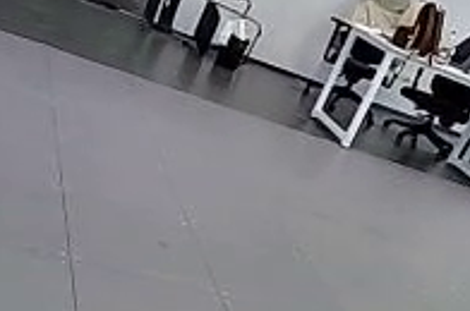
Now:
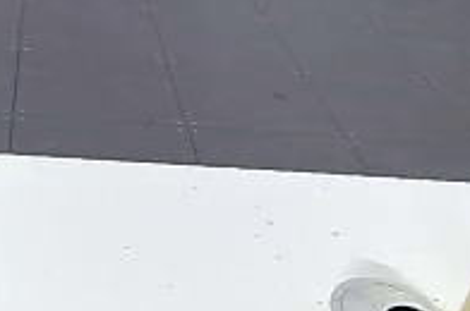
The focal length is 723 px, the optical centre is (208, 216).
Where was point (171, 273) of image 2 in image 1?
out of view
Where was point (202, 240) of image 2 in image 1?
out of view
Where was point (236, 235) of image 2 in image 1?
out of view
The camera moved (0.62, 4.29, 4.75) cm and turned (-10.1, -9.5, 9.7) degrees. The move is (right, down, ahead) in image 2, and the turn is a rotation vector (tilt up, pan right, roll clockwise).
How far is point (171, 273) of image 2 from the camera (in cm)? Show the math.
In image 1: out of view, so can't triangulate
Depth ≈ 38.3 cm
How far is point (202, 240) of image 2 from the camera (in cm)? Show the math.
In image 1: out of view, so can't triangulate
Depth ≈ 41.0 cm
